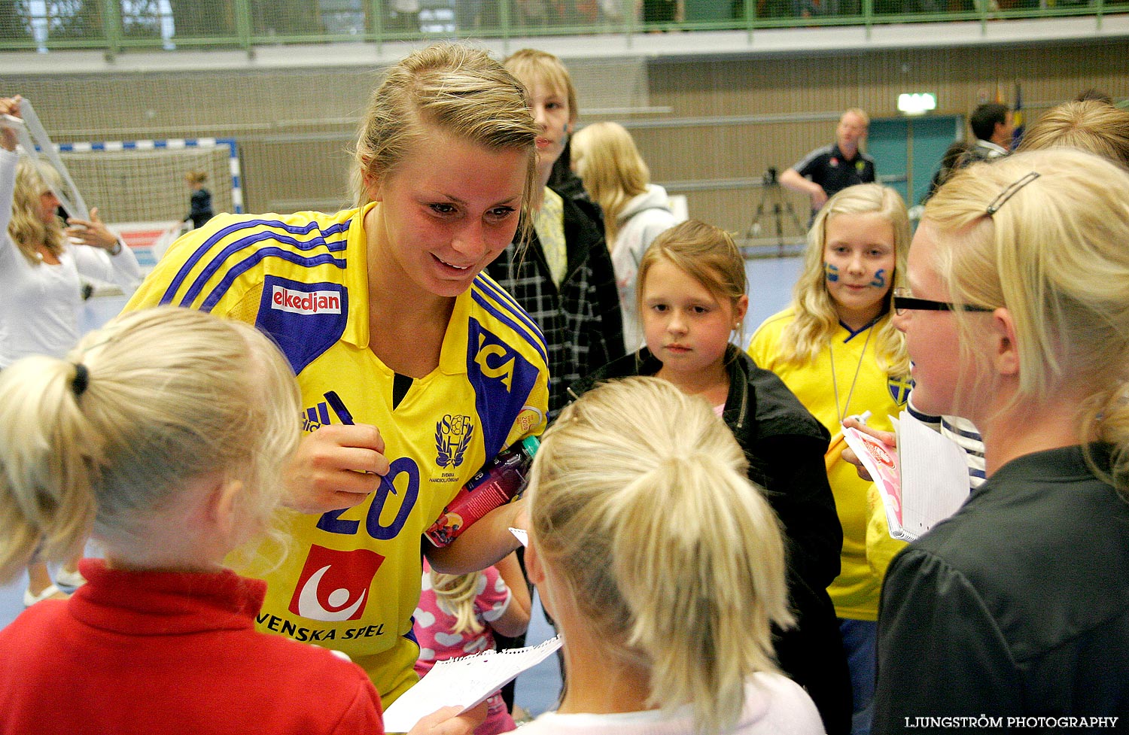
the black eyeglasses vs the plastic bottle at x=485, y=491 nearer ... The black eyeglasses.
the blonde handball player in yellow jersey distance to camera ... 1.69 m.
